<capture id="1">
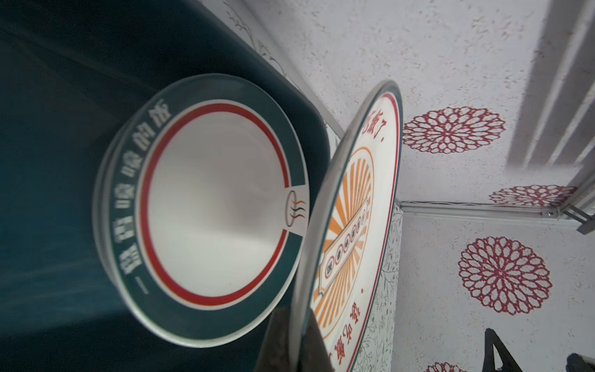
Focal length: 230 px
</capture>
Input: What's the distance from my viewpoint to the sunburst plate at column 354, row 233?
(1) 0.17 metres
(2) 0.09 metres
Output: 1
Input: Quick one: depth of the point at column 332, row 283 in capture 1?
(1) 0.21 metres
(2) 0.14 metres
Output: 2
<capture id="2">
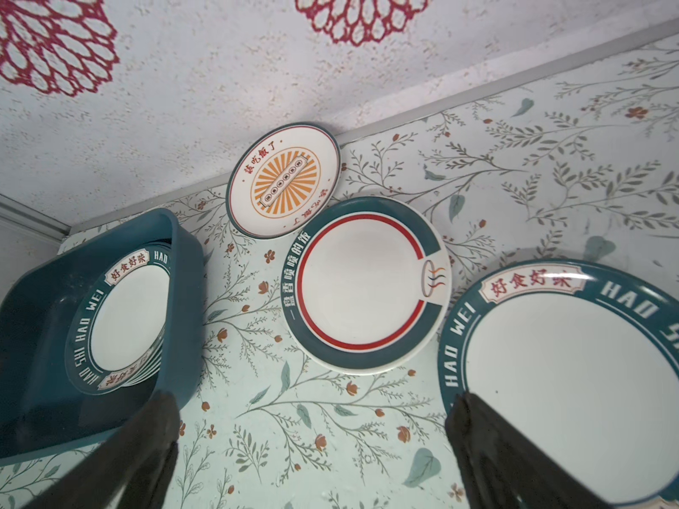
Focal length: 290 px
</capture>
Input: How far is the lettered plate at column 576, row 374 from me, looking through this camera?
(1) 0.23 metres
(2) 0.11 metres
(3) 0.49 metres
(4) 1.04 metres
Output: 1
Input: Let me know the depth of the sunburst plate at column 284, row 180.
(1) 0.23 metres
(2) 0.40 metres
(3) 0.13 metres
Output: 2
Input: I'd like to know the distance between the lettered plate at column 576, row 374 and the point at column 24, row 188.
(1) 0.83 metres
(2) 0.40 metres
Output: 1
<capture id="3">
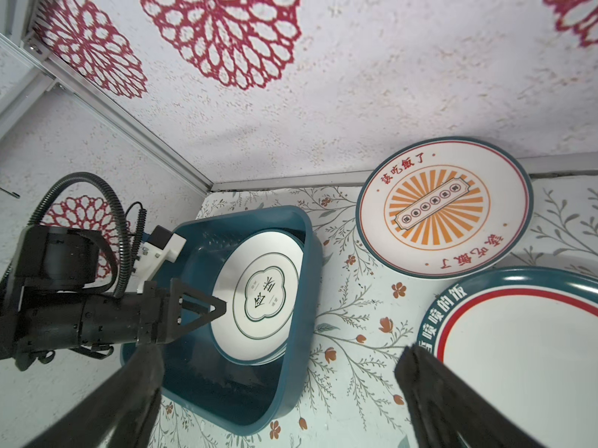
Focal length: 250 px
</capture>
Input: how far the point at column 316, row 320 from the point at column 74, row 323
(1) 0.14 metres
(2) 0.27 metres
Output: 2
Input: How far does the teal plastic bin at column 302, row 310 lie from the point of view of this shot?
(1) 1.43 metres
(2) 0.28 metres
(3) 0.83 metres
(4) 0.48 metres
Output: 2
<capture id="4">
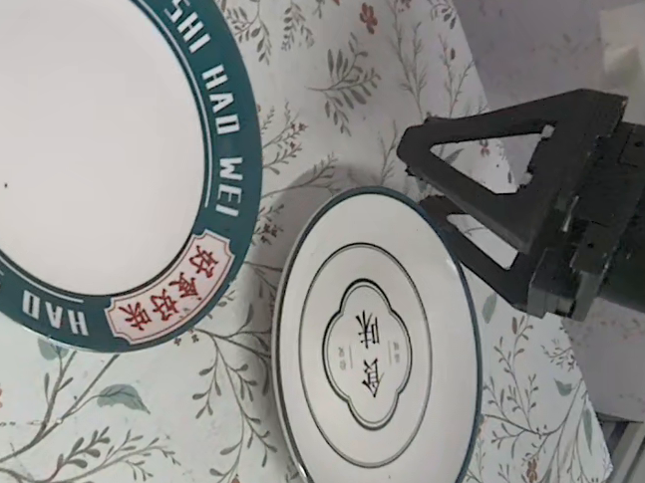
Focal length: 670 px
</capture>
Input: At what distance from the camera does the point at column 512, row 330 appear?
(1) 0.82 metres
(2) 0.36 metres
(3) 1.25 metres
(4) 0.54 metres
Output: 4
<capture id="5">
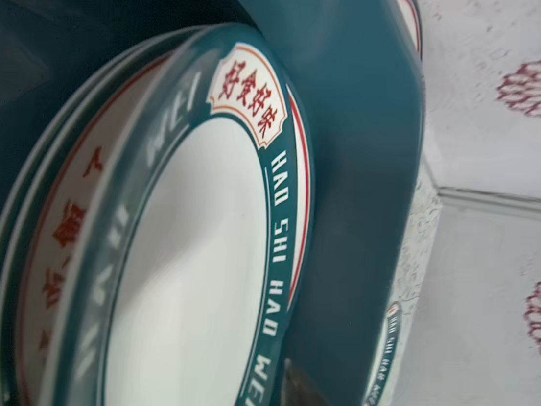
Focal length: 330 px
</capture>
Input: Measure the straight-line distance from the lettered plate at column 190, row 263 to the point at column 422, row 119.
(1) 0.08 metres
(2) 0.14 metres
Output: 2
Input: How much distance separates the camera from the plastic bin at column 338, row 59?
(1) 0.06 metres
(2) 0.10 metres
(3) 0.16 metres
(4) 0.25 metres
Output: 3
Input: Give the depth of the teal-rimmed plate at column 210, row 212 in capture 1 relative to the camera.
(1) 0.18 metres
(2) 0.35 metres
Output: 1
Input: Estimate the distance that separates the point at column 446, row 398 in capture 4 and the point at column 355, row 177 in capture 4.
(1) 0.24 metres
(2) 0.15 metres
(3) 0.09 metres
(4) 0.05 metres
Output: 2
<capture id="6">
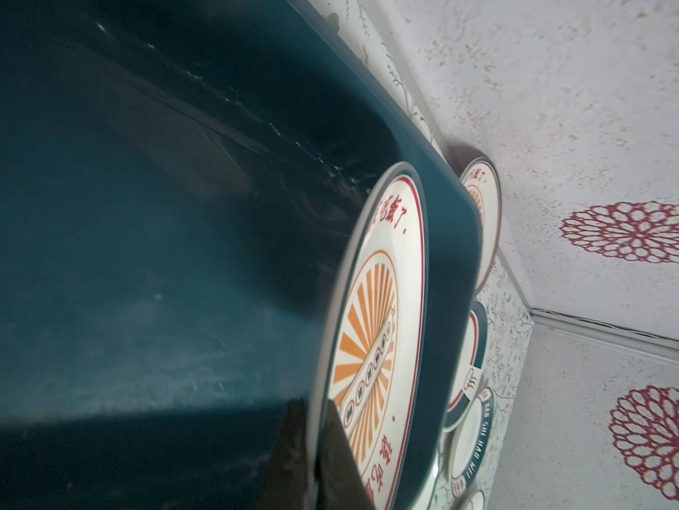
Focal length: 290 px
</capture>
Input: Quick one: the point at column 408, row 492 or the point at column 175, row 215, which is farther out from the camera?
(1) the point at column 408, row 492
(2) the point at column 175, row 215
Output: 1
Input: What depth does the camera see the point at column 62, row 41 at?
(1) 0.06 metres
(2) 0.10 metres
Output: 2
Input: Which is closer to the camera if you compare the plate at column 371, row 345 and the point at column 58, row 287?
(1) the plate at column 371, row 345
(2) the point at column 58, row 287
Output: 2
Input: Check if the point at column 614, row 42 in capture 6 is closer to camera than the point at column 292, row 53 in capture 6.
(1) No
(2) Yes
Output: 1
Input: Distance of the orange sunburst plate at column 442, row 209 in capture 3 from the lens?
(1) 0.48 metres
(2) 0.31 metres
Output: 2
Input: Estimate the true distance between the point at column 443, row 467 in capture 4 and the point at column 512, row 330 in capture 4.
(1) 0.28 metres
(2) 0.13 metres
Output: 2
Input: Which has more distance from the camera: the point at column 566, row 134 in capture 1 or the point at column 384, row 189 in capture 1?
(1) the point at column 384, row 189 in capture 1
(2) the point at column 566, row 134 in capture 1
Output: 2
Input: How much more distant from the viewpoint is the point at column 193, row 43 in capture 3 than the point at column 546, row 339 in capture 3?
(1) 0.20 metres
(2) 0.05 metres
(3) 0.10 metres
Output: 3
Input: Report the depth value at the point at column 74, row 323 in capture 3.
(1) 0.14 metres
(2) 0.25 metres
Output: 2
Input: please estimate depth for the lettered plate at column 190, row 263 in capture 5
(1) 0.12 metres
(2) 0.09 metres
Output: 1
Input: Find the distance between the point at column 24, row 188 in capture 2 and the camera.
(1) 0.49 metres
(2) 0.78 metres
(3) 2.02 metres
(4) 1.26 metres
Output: 1
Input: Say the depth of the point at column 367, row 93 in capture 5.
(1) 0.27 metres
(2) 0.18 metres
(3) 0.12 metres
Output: 2
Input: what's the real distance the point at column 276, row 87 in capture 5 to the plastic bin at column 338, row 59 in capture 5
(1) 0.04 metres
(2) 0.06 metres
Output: 1
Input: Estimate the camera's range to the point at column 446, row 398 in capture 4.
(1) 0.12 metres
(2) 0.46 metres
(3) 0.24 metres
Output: 2
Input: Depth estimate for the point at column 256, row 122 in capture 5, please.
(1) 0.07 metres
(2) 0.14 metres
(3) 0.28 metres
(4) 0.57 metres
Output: 2
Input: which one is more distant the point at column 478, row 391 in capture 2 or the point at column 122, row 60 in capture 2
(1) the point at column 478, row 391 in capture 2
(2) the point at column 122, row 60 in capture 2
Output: 2
